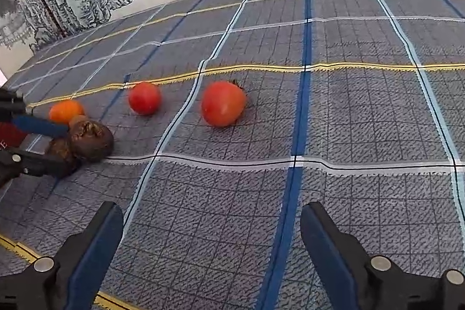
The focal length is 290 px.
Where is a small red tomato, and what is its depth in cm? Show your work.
Pixel: (144, 98)
Opposite edges: (137, 113), (152, 83)
Size in the image = sqrt((152 - 137)^2 + (113 - 83)^2) = 34 px
Actual size ≈ 3.1 cm
Depth = focal length * actual size / size in the image = 290 * 3.1 / 34 = 26.4 cm
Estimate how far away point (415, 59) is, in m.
0.20
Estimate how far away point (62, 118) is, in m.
0.28
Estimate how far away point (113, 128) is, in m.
0.27
